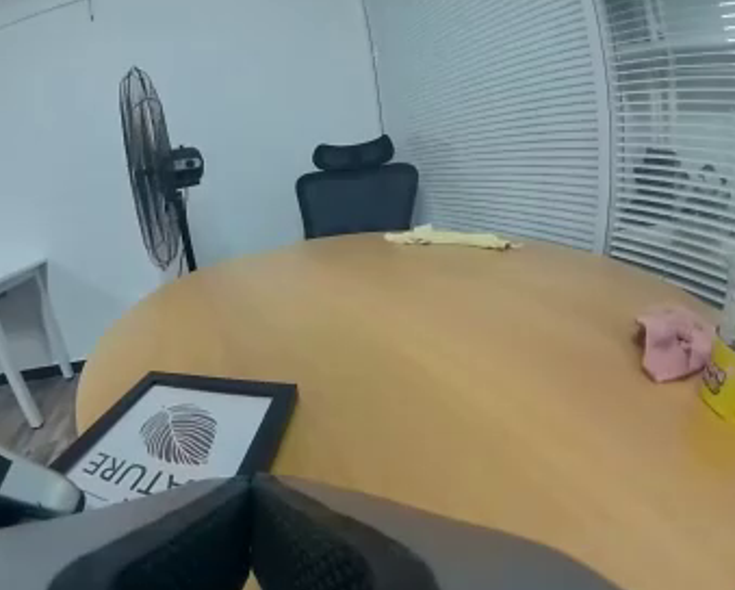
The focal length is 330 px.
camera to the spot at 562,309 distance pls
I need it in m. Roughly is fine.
roughly 0.45 m
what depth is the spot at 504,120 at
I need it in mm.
roughly 968 mm
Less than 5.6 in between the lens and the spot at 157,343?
no
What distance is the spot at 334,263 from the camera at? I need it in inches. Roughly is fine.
roughly 27 in
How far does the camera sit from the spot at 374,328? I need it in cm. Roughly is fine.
roughly 40 cm
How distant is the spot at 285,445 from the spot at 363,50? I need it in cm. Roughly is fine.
roughly 195 cm
